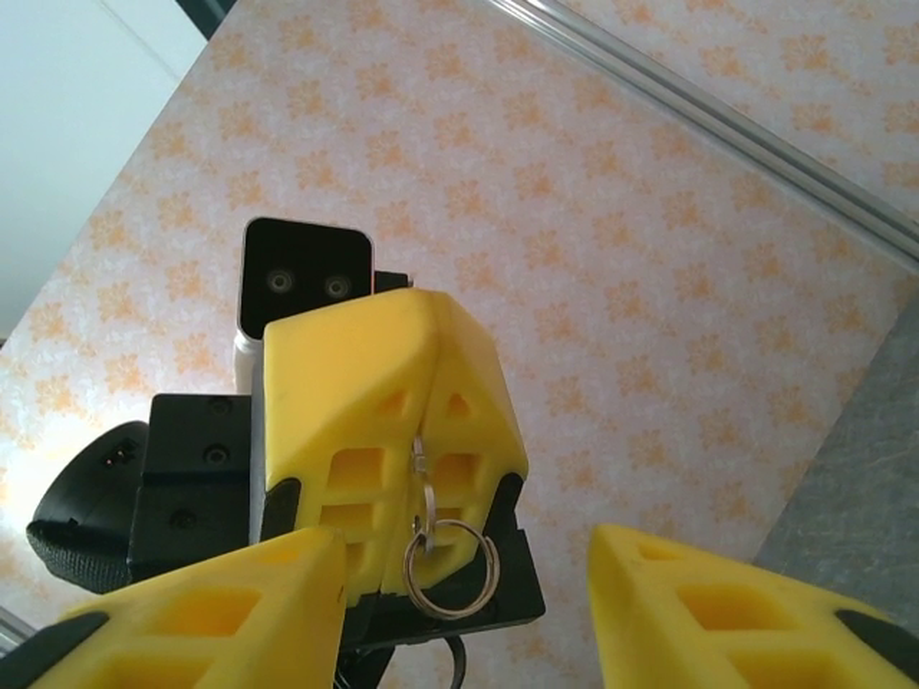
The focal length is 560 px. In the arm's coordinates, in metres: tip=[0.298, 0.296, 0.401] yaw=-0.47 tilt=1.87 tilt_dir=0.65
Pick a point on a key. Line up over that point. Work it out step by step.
Key: pixel (428, 507)
Where the gripper would land: (467, 550)
Offset right in the image: about 0.000 m
Offset up in the image: about 0.011 m
Image right, in the arm's axes = (cos(yaw), sin(yaw)) = (cos(-0.47), sin(-0.47)) = (0.892, -0.453)
Image up, in the arm's axes = (-sin(yaw), cos(yaw)) = (0.453, 0.892)
Move = offset right * image right + offset up * image up = 0.000 * (0.892, -0.453) + 0.011 * (0.453, 0.892) = (0.005, 0.010) m
Target = tip + move = (0.298, 0.296) + (0.005, 0.010) = (0.303, 0.306) m
Length of the move = sqrt(0.005^2 + 0.010^2) = 0.011 m
Lined up already (within 0.02 m)? 0.011 < 0.02, so yes
